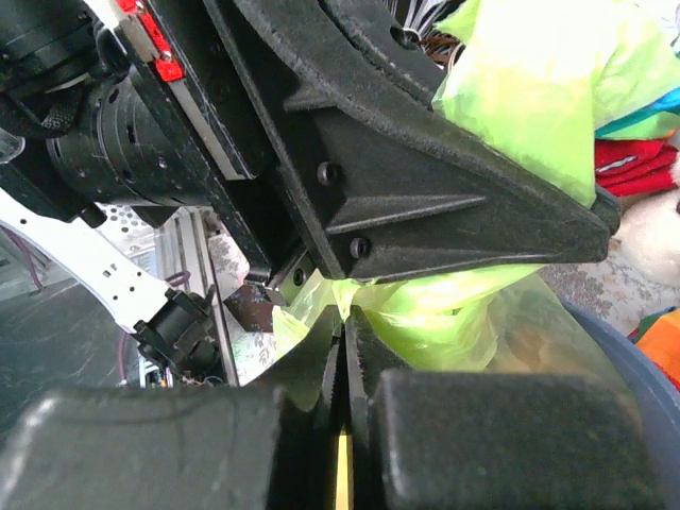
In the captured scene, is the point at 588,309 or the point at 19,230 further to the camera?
the point at 588,309

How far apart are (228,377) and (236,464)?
573mm

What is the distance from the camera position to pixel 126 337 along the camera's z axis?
62.9 cm

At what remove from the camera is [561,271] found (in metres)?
0.616

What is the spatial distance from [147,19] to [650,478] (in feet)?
0.384

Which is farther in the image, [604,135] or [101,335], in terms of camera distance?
[101,335]

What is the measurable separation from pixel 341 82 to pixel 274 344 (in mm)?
544

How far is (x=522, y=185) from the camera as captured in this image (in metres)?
0.090

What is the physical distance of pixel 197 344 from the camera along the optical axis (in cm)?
51.3

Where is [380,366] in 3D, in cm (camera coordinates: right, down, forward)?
(0.8, 2.2, 8.8)

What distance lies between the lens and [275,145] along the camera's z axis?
10.9cm

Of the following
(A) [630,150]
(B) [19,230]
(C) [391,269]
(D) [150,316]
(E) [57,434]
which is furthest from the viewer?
(A) [630,150]

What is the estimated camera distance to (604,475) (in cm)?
3.0

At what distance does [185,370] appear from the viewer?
0.522 metres

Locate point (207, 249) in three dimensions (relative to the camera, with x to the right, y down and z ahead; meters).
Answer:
(-0.238, -0.021, 0.732)

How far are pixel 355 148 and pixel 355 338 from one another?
0.165 ft

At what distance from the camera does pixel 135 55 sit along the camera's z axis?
10.0 cm
